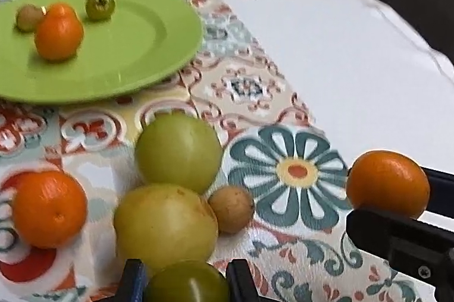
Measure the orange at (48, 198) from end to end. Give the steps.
Actual size ≈ 3.8 cm
Opposite edges: (47, 170), (51, 248)
Size in the image = √((51 - 47)² + (248 - 170)²) = 78 px
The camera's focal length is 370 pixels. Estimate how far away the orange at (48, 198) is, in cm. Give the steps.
Depth = focal length × actual size / size in the image = 370 × 3.8 / 78 = 18.0 cm
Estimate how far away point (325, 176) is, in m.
0.237
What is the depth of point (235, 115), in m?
0.267
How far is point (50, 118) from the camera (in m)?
0.247
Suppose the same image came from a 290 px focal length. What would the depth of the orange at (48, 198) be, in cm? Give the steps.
Depth = focal length × actual size / size in the image = 290 × 3.8 / 78 = 14.1 cm
